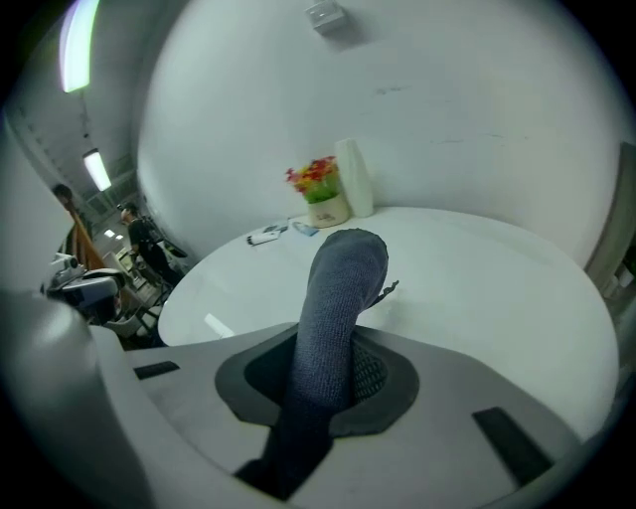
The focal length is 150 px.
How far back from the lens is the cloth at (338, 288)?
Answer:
93 mm
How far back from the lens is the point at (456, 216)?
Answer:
286 mm
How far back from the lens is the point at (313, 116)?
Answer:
354 mm
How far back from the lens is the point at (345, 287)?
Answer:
93 mm
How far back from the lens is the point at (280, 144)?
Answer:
447 mm
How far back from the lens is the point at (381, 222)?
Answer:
374 mm
